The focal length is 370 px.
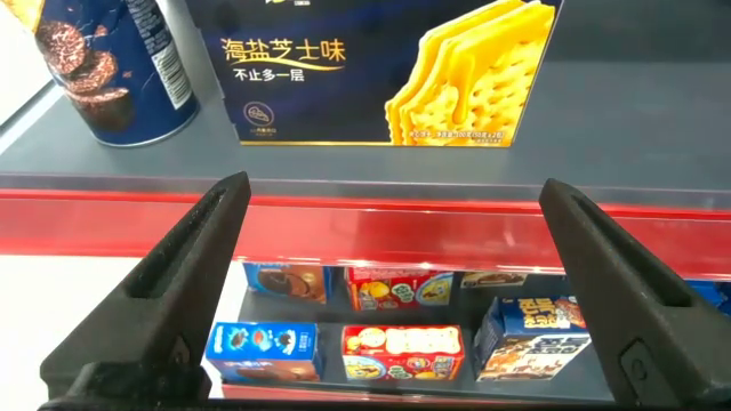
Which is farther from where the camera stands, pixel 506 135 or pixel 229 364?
pixel 229 364

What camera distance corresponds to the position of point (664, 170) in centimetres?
20.2

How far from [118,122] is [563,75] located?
0.286 m

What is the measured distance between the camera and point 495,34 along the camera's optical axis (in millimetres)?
165

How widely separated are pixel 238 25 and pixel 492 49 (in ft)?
0.376

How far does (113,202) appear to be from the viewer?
0.197 m

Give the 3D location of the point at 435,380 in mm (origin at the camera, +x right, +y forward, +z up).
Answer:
(95, 497, -228)

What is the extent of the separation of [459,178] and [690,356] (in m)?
0.138

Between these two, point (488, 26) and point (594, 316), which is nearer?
point (594, 316)

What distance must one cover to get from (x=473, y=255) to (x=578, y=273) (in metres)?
0.098

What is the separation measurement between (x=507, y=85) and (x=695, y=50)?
21.4cm

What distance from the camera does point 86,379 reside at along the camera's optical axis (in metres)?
0.061

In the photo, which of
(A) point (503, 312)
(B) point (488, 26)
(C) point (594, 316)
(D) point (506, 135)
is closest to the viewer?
(C) point (594, 316)

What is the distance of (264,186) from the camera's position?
19.7cm

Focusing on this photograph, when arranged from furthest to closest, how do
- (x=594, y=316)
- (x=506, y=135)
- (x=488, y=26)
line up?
(x=506, y=135), (x=488, y=26), (x=594, y=316)

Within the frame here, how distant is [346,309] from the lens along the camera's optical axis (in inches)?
22.13

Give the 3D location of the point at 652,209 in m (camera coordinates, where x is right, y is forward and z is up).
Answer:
(0.147, 0.190, 0.000)

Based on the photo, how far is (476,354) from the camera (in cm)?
48.4

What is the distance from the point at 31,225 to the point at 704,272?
14.48 inches

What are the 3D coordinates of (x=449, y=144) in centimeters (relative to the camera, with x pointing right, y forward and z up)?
(4.8, 21.2, 3.7)

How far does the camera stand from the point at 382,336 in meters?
0.466

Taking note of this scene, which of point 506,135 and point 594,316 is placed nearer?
point 594,316

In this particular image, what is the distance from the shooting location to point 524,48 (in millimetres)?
169
